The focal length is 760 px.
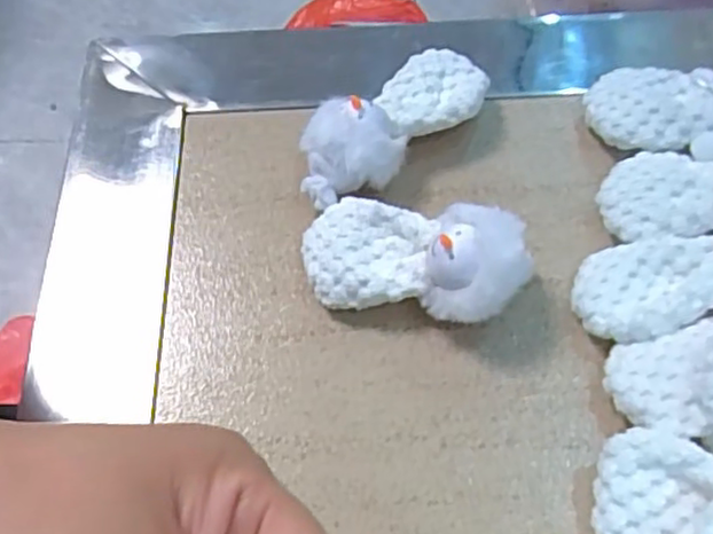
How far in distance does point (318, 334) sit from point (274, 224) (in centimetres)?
5.3

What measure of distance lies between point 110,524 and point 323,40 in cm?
26.4

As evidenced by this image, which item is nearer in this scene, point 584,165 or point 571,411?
point 571,411

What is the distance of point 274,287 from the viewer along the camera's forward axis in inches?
11.61

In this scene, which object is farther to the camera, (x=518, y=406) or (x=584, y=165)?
(x=584, y=165)

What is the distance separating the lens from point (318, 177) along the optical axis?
0.982 ft

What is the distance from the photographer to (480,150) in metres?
0.32

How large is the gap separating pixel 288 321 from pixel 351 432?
0.05m

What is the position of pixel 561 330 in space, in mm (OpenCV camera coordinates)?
(76, 24, 282)

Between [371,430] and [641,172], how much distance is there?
144mm

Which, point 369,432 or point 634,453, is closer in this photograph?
point 634,453

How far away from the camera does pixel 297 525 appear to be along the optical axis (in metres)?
0.17

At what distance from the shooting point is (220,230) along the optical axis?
0.31 meters

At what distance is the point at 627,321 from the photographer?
0.26 meters

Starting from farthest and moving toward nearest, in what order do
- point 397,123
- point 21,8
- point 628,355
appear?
point 21,8 > point 397,123 > point 628,355

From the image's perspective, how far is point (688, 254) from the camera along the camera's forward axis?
0.904ft

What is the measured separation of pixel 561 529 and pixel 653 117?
164 mm

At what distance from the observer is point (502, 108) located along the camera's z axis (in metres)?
0.33

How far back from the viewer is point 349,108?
29.7 centimetres

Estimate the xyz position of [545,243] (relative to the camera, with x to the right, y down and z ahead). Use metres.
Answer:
(0.075, -0.009, 0.302)

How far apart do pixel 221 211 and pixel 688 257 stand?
18.1cm

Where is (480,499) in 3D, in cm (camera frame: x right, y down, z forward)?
(4.2, 7.7, 25.4)

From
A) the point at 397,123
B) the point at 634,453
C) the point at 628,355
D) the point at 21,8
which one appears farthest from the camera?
the point at 21,8
